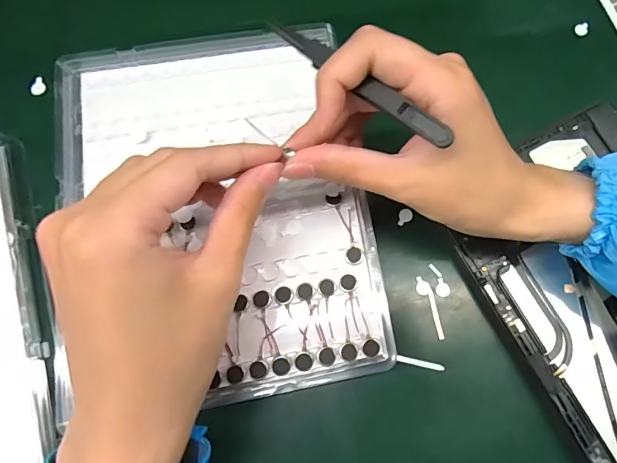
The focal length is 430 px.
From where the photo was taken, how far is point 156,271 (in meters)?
0.170

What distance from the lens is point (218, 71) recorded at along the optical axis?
28.1cm

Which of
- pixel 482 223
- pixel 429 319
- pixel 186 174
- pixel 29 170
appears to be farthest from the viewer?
pixel 29 170

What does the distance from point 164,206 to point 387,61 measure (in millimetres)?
106

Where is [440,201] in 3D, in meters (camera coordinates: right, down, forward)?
(0.065, -0.015, 0.203)

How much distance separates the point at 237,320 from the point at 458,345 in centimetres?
13.3

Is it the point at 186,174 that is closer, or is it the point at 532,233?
the point at 186,174

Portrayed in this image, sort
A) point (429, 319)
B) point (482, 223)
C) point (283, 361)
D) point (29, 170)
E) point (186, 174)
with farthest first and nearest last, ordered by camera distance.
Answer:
1. point (29, 170)
2. point (429, 319)
3. point (283, 361)
4. point (482, 223)
5. point (186, 174)

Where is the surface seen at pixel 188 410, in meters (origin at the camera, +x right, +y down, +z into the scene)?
(-0.046, 0.071, 0.185)

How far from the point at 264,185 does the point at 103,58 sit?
156 millimetres

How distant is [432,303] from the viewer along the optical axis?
0.875ft

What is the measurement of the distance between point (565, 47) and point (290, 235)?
262 millimetres

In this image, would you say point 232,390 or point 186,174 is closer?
point 186,174

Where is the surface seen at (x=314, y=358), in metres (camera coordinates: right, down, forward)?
(0.004, 0.067, 0.235)

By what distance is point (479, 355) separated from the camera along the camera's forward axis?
25.8cm

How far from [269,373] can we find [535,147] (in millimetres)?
219

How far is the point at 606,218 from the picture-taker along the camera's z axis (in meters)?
0.196

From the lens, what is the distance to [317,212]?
0.842 ft

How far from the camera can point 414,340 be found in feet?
0.858

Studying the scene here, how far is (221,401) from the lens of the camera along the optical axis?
0.788ft

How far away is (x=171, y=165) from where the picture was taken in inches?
6.92

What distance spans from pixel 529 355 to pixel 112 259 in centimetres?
21.9

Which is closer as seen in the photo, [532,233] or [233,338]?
[532,233]
